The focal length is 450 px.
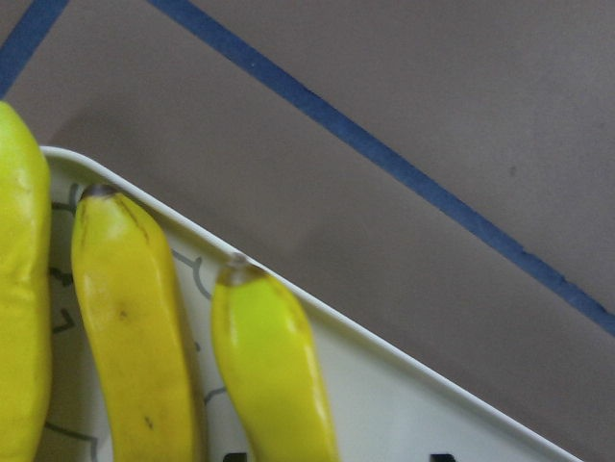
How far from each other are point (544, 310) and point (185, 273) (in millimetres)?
181

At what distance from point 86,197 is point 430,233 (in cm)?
14.7

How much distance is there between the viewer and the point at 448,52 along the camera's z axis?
20.8 centimetres

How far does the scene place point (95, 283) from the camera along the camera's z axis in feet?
0.478

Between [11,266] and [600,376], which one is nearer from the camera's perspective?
[11,266]

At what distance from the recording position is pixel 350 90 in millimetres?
199

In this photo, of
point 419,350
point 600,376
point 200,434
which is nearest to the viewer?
point 200,434

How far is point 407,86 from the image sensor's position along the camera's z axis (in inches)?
8.07

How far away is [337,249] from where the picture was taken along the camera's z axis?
0.664 feet

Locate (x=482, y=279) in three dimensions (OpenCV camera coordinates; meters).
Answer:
(0.087, 0.023, 0.222)

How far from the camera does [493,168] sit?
219 millimetres

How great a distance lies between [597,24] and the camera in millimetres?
227

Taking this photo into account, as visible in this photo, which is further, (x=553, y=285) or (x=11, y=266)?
(x=553, y=285)

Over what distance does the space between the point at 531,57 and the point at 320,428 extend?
7.78 inches

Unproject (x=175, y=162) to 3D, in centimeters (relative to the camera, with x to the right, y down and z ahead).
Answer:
(-5.4, -2.9, 18.3)

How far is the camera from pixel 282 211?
7.67 inches

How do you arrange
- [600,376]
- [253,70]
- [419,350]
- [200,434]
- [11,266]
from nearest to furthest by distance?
[11,266]
[200,434]
[253,70]
[419,350]
[600,376]

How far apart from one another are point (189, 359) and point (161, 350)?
14mm

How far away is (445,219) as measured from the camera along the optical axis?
21.4 centimetres

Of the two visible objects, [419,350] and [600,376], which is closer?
[419,350]

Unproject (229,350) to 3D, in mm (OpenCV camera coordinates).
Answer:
(-27, 41, 156)

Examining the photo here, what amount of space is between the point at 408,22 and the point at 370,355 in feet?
0.503

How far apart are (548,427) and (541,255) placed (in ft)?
0.306
